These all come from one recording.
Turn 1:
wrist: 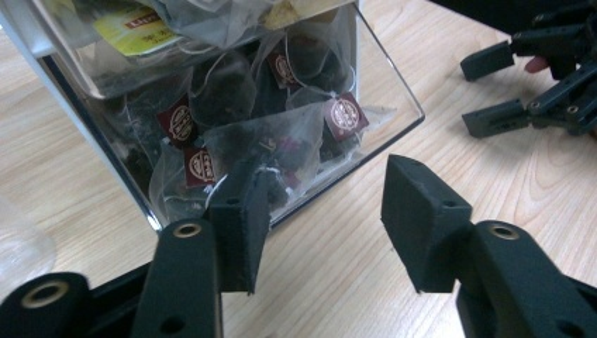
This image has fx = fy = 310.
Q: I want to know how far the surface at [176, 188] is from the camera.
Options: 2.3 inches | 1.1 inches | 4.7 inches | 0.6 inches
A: 4.7 inches
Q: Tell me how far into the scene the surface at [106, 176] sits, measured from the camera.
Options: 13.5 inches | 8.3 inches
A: 8.3 inches
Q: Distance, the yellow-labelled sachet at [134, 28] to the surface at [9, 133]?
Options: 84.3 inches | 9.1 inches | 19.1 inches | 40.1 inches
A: 9.1 inches
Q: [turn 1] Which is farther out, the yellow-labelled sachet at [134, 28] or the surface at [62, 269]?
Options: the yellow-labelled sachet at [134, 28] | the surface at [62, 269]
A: the surface at [62, 269]
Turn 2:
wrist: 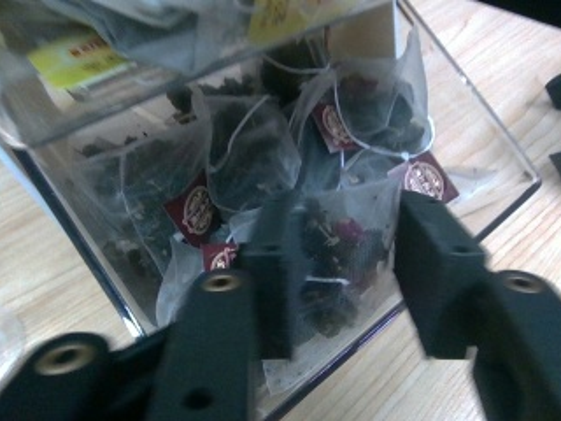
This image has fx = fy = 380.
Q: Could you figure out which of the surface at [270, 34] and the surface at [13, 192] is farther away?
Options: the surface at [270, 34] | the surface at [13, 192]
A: the surface at [13, 192]
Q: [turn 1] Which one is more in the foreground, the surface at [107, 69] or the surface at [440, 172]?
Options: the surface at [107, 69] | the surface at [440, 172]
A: the surface at [107, 69]
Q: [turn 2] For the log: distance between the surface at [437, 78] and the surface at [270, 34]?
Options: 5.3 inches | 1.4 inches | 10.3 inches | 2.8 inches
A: 10.3 inches
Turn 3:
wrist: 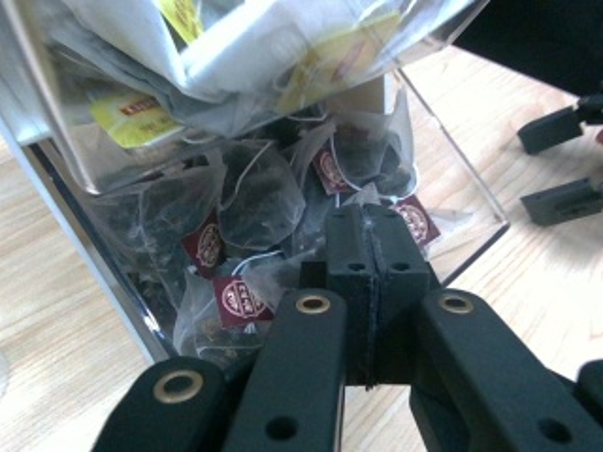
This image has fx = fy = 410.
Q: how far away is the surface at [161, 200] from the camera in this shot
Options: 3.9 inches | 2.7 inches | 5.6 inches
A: 5.6 inches
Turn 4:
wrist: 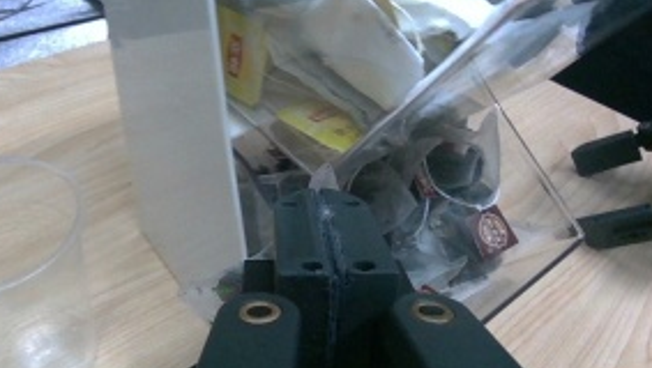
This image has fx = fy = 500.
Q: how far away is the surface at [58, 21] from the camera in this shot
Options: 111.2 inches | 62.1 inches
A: 62.1 inches
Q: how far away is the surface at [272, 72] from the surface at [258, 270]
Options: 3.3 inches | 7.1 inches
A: 3.3 inches
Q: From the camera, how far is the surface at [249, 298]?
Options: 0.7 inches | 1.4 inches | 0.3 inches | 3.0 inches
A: 3.0 inches
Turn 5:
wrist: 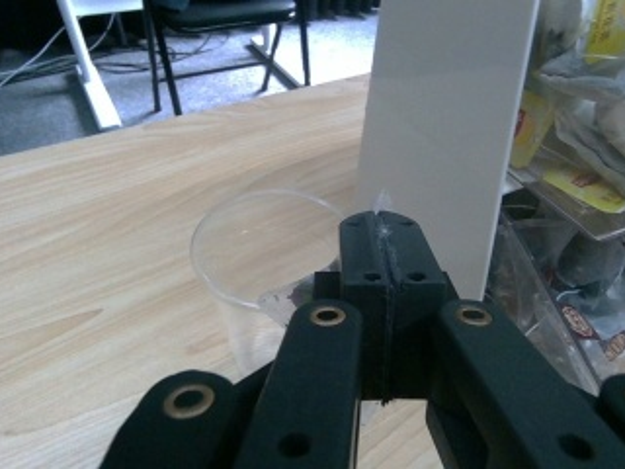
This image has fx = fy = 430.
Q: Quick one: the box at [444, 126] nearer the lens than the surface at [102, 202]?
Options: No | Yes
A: Yes
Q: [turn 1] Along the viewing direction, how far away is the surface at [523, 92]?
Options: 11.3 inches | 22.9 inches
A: 11.3 inches
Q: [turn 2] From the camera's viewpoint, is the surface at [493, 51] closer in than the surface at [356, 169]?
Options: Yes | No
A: No
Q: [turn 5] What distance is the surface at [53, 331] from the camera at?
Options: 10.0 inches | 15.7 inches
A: 10.0 inches
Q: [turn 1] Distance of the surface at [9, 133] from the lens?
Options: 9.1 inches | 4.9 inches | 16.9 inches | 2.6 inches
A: 9.1 inches
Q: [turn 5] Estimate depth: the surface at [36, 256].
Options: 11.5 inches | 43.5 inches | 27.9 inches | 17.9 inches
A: 11.5 inches
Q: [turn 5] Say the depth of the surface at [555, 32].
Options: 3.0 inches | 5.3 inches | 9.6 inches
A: 5.3 inches
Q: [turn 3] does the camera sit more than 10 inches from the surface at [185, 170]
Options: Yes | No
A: No
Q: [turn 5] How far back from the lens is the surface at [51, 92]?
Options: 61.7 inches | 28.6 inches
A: 61.7 inches
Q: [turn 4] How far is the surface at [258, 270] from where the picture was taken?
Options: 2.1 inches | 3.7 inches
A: 3.7 inches
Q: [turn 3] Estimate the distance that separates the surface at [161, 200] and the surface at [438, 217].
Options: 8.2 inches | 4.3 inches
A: 4.3 inches
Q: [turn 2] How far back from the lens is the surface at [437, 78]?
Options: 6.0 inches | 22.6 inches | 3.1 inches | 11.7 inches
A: 11.7 inches
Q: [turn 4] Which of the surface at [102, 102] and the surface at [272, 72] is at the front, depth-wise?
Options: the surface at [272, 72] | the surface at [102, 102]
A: the surface at [272, 72]
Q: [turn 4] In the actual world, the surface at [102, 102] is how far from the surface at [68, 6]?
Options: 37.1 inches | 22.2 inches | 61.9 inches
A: 61.9 inches
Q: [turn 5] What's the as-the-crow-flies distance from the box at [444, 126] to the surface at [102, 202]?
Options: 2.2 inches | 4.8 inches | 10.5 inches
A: 10.5 inches
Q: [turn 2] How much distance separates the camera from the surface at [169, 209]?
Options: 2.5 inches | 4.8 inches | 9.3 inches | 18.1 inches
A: 4.8 inches
